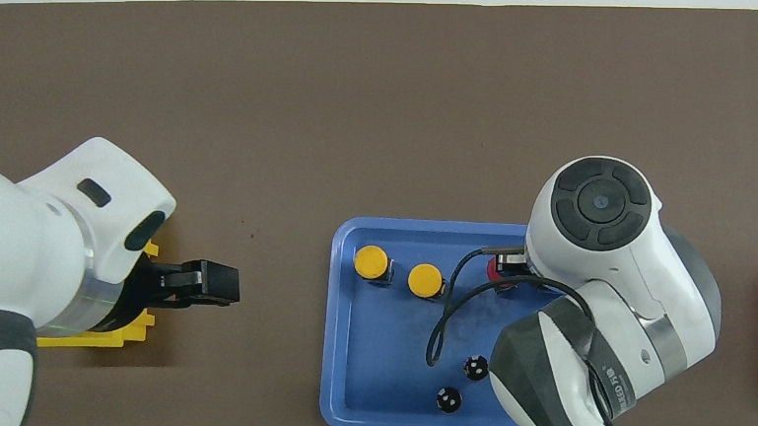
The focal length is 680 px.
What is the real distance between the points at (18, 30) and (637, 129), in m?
0.83
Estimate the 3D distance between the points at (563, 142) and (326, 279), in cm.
35.2
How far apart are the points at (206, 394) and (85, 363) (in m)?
0.16
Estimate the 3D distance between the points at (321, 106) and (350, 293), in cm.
25.2
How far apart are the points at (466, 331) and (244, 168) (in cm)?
35.9
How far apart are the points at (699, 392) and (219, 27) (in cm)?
78.0
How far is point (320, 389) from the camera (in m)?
0.82
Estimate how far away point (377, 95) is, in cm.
88.7
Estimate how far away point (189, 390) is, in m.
0.84
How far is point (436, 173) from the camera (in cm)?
87.8
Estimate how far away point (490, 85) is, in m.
0.89
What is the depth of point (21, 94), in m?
0.89
